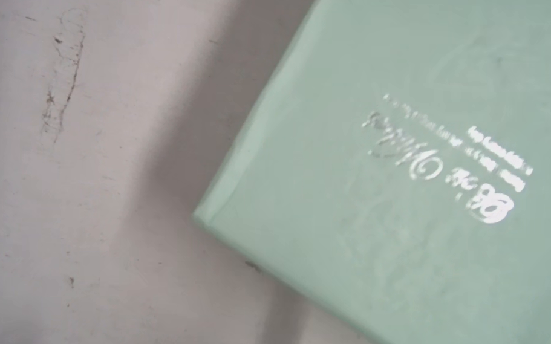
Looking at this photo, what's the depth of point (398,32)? 10.7 centimeters
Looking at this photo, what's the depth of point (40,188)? 12.2 centimeters
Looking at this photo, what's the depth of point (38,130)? 12.2 centimeters
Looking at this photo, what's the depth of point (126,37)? 12.6 centimeters
